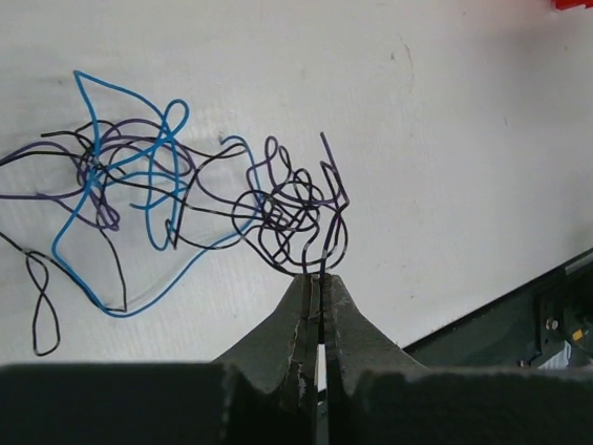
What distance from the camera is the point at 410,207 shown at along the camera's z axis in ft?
1.169

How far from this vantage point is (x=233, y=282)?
0.961 ft

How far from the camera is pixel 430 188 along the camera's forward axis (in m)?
0.365

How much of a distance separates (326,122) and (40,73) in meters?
0.166

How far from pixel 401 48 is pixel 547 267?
286 millimetres

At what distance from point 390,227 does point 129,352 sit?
201 millimetres

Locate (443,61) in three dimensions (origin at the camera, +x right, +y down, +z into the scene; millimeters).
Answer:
(117, -127, 353)

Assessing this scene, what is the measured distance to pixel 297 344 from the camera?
0.286 ft

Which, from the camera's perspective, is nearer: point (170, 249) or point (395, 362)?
point (395, 362)

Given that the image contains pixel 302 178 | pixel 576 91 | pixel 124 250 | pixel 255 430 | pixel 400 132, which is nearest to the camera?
pixel 255 430

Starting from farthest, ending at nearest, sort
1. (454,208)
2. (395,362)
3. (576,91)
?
(576,91), (454,208), (395,362)

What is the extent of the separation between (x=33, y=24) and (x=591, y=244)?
21.65 inches

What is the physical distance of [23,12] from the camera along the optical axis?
0.734 ft

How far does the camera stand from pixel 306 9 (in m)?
0.292

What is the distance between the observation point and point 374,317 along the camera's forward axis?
353 mm

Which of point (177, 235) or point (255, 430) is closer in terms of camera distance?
point (255, 430)

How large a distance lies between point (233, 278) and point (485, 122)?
0.836 feet

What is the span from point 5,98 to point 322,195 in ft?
0.608

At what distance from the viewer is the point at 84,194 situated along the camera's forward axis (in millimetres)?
246

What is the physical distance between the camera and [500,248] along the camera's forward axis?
0.417m

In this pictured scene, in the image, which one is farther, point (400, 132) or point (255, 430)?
point (400, 132)

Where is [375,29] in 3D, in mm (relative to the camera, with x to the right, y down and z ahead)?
(56, -136, 319)

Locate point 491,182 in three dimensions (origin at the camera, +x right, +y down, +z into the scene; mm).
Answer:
(176, -36, 399)
